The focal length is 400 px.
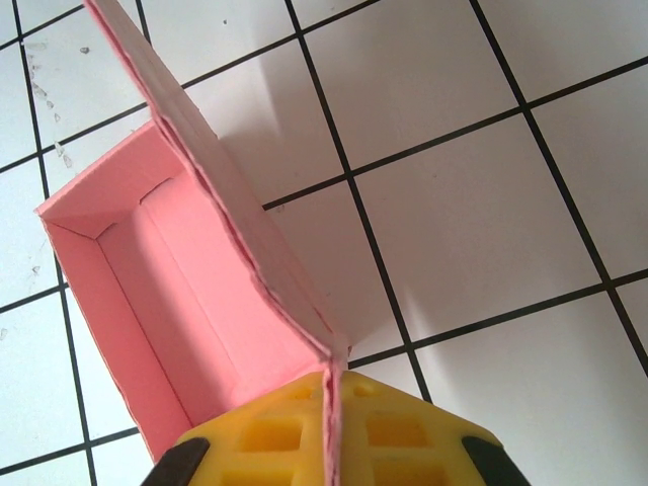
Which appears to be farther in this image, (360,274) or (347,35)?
(347,35)

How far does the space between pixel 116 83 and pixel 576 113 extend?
287 millimetres

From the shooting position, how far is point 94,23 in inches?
11.32

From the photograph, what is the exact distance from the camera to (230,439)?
0.064m

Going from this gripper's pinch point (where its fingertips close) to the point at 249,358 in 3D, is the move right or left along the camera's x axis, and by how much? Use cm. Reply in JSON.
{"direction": "left", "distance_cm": 4.3}

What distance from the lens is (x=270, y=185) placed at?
0.238 metres

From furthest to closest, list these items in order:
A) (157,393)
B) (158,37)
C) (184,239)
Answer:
1. (158,37)
2. (184,239)
3. (157,393)

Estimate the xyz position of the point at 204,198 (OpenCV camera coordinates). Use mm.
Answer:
(-72, -29, 241)

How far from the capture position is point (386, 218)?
0.721ft

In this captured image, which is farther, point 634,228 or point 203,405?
point 203,405

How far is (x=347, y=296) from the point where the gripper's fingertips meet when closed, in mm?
126

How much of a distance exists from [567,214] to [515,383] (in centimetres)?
8.8

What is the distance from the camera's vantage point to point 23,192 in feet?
0.914

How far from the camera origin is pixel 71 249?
0.226 meters

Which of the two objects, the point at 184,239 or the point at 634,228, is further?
the point at 184,239

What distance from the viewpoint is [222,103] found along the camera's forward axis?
0.834ft

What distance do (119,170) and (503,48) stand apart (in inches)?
8.78

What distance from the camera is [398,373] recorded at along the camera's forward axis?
20.6 centimetres

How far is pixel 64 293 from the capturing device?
0.258m

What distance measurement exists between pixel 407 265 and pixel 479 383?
68 mm

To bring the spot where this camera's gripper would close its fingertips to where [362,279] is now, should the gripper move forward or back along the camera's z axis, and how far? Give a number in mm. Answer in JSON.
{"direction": "forward", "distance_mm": 125}

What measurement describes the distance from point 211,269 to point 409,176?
12.5 cm

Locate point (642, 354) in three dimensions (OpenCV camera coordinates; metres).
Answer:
(0.148, 0.050, 0.184)

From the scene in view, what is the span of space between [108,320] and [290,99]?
0.165 m

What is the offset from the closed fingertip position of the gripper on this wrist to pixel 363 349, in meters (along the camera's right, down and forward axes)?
(0.019, 0.020, 0.119)

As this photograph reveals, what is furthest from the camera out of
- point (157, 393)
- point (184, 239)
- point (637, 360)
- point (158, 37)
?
point (158, 37)

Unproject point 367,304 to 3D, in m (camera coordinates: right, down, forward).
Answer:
(0.023, 0.031, 0.215)
